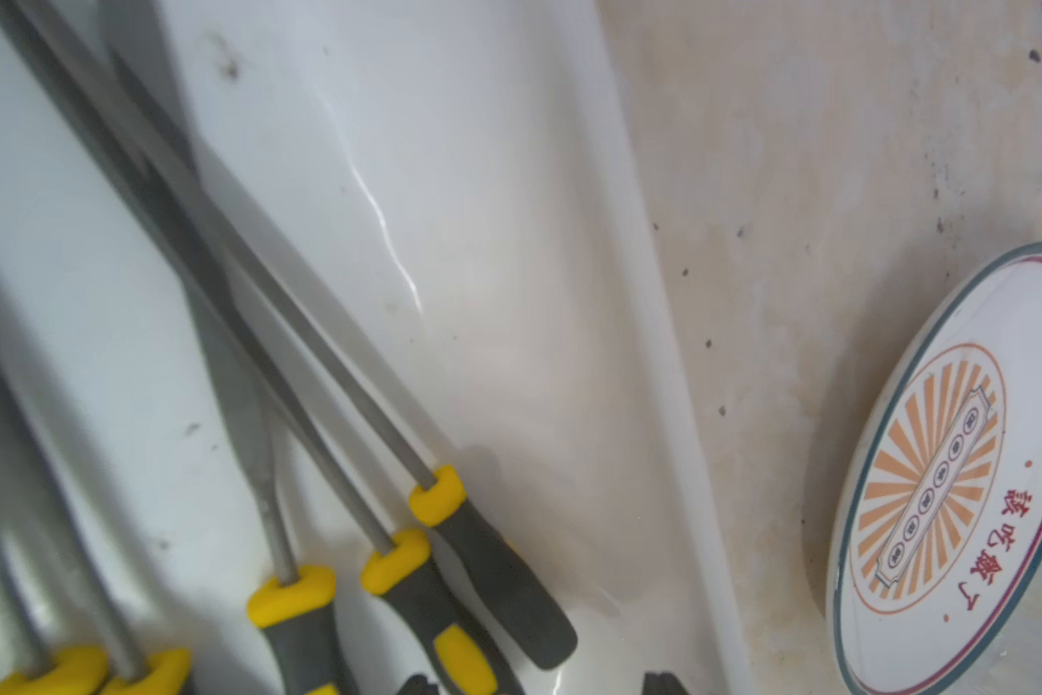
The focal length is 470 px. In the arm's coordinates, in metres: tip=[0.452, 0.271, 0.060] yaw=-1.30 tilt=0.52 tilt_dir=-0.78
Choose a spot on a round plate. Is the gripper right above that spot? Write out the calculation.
Round plate: pixel (964, 464)
Spot straight below the gripper: (512, 619)
Offset right in the image ≈ 0.236 m
Offset up in the image ≈ 0.000 m
Image right, in the arm's axes = (cos(yaw), sin(yaw)) = (cos(-1.30), sin(-1.30)) = (0.267, -0.964)
Image up, in the arm's axes = (-sin(yaw), cos(yaw)) = (0.964, 0.267)
Move = offset right · image right + offset up · image up = 0.236 · (0.267, -0.964) + 0.000 · (0.964, 0.267) = (0.063, -0.228) m
New position = tip + move = (0.452, 0.271) + (0.063, -0.228) = (0.515, 0.043) m
Length of the move = √(0.063² + (-0.228)²) = 0.237 m
Lined up (within 0.02 m)? 0.237 ≥ 0.02, so no
